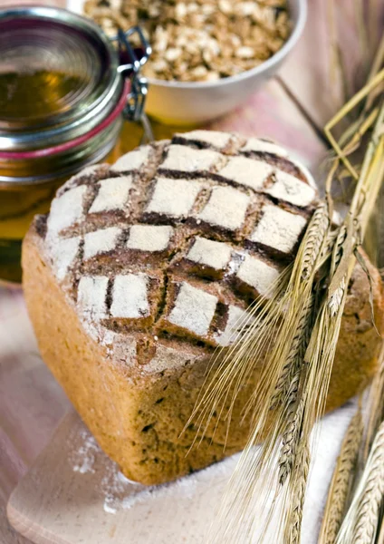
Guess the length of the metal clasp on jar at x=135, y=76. 55 mm.
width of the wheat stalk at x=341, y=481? 8 mm.
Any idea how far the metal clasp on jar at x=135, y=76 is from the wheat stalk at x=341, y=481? 215 mm.
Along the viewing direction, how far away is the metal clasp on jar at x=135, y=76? 516 mm.
